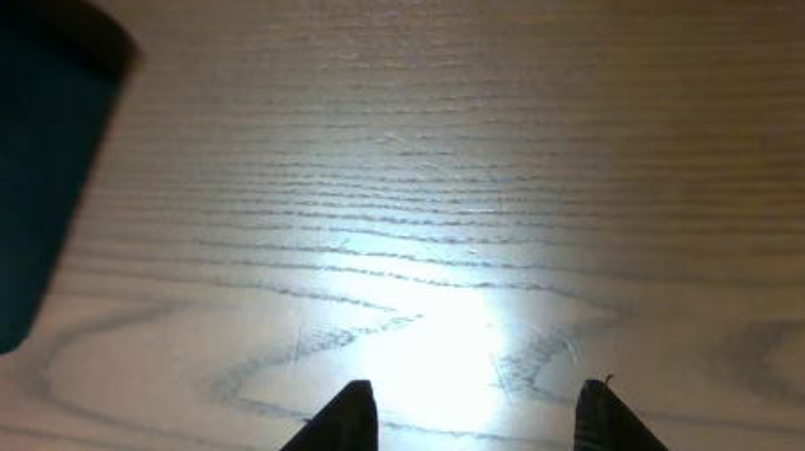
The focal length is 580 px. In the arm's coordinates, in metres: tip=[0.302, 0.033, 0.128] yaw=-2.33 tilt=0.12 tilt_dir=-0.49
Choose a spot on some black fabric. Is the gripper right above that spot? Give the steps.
Black fabric: pixel (23, 55)
Where the gripper would land: (492, 194)
Offset right in the image ≈ -0.179 m
Offset up in the image ≈ 0.053 m
Image right, in the arm's axes = (cos(yaw), sin(yaw)) = (cos(-2.33), sin(-2.33)) = (-0.688, -0.725)
Image up, in the arm's axes = (-sin(yaw), cos(yaw)) = (0.725, -0.688)
Move = offset right × image right + offset up × image up = -0.179 × (-0.688, -0.725) + 0.053 × (0.725, -0.688) = (0.162, 0.093) m
Target = tip + move = (0.302, 0.033) + (0.162, 0.093) = (0.464, 0.126) m
Length of the move = √(0.162² + 0.093²) = 0.187 m
Lined up (within 0.02 m)? 0.187 ≥ 0.02, so no
